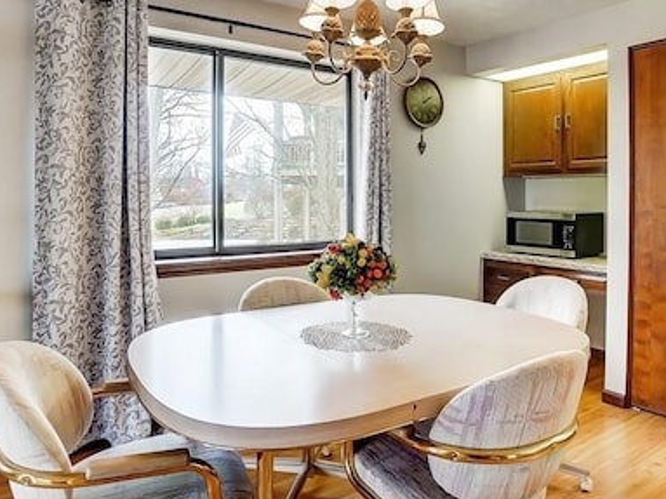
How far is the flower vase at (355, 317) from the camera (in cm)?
208.2
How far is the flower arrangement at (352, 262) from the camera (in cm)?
197.7
